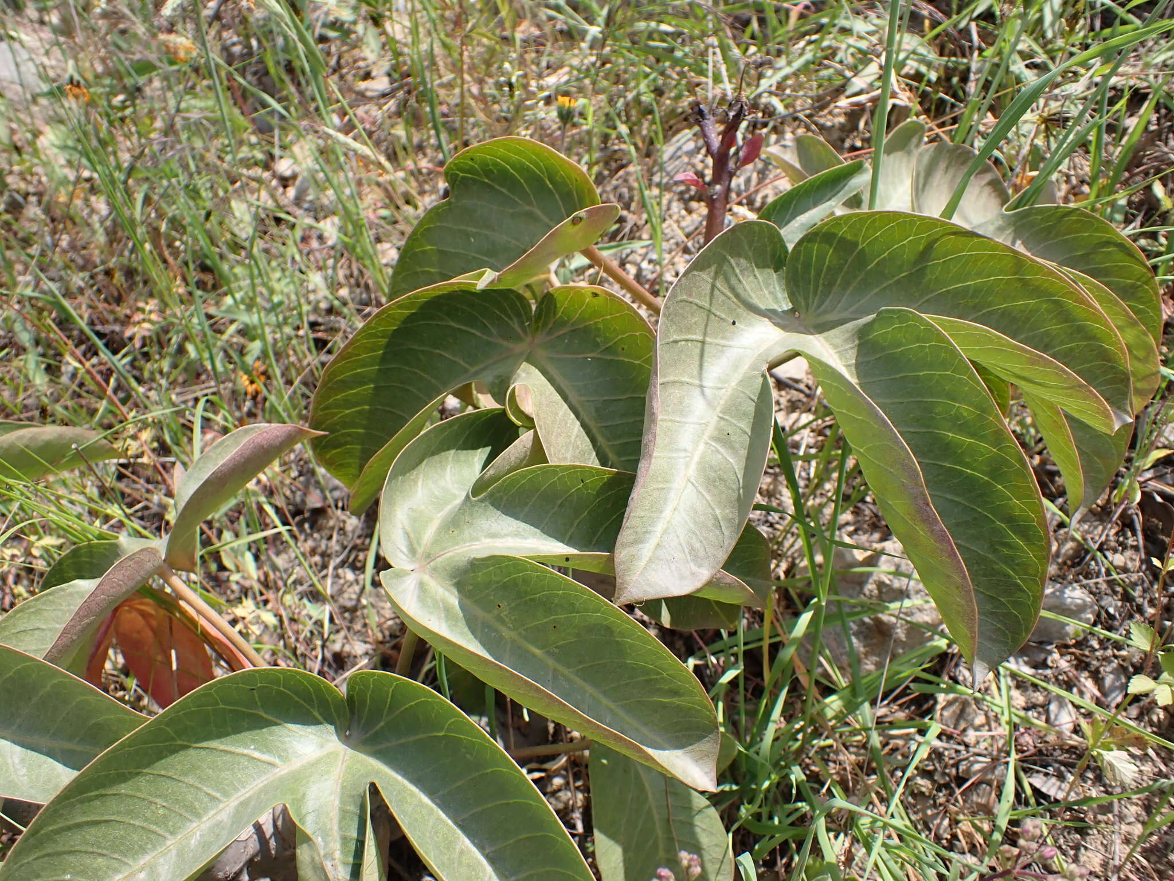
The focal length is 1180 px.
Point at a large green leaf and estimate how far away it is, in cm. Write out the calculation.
Pixel: (878, 395)
Opposite edges: (653, 409), (1132, 390)
Span in the image = √((1132 - 653)² + (409 - 390)²) = 479 px
Physical span ≈ 13.3 cm
Distance from the camera = focal length × physical span / span in the image = 1180 × 13.3 / 479 = 32.8 cm
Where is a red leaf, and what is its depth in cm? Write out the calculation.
Pixel: (160, 651)
Opposite edges: (121, 604), (192, 690)
Span in the image = √((192 - 121)² + (690 - 604)²) = 112 px
Physical span ≈ 3.9 cm
Distance from the camera = focal length × physical span / span in the image = 1180 × 3.9 / 112 = 41.1 cm
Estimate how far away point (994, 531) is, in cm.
31.9
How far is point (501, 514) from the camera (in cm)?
35.3
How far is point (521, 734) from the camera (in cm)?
44.2
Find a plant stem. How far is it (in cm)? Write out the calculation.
Pixel: (720, 160)
Opposite edges: (708, 243), (731, 101)
Span in the image = √((731 - 708)² + (243 - 101)²) = 144 px
Physical span ≈ 5.2 cm
Distance from the camera = focal length × physical span / span in the image = 1180 × 5.2 / 144 = 42.6 cm
